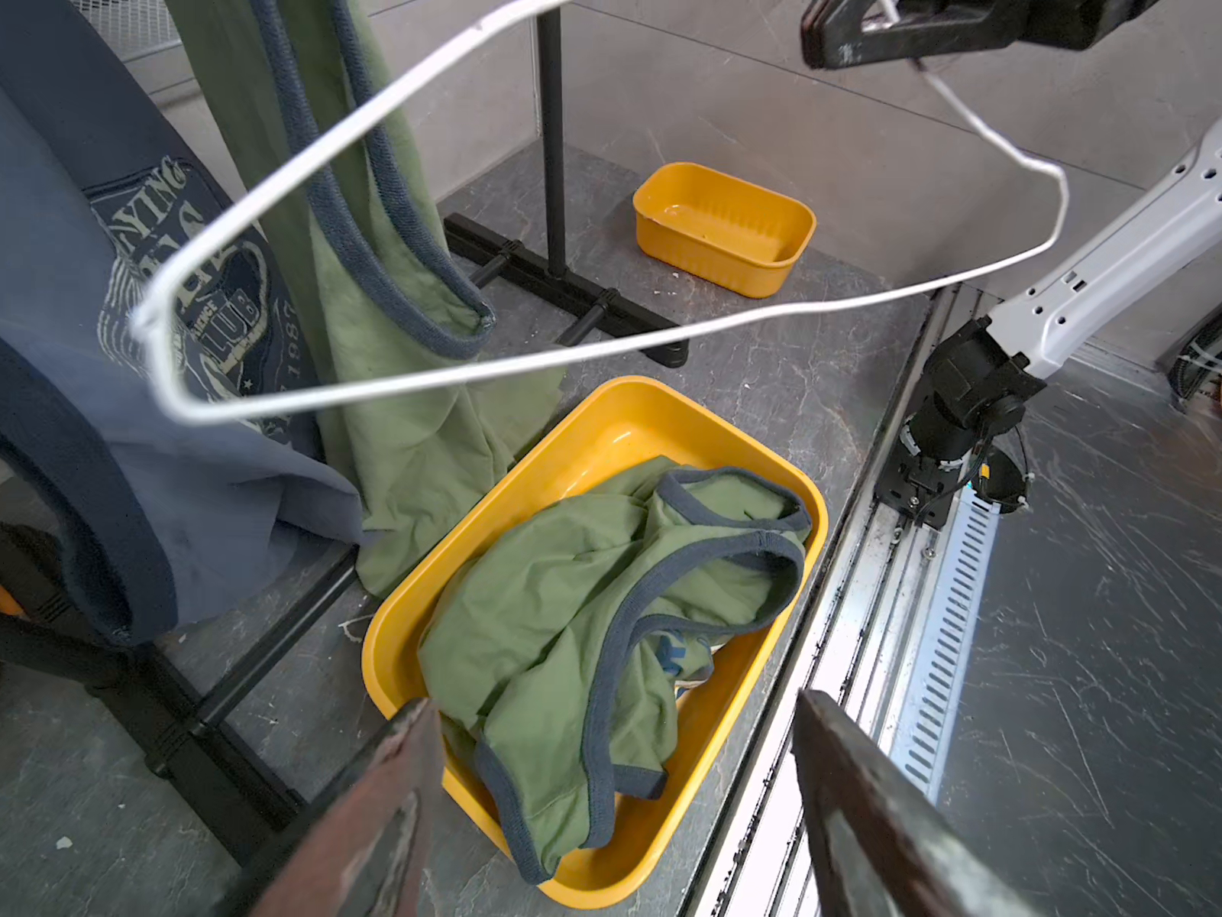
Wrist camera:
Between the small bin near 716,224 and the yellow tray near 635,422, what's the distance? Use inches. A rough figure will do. about 16 inches
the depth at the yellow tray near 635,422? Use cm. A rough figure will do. about 55 centimetres
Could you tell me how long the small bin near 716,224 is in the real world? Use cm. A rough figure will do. about 25 centimetres
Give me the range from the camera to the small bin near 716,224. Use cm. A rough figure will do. about 80 centimetres
